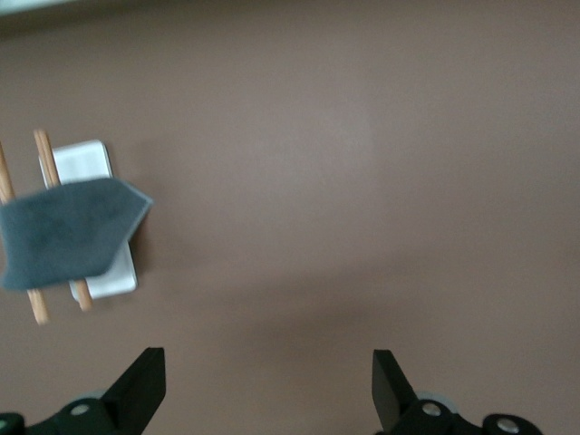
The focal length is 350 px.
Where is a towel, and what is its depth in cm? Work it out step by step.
Position in the image: (65, 233)
Edge pixels: (64, 185), (83, 277)
Size in the image = √((83 − 64)² + (277 − 185)²) = 94 px
Actual size ≈ 12.4 cm
Distance from the camera = focal length × actual size ÷ size in the image = 350 × 12.4 ÷ 94 = 46.2 cm
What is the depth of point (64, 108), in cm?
55.5
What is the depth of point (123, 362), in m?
0.578
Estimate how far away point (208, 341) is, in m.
0.570
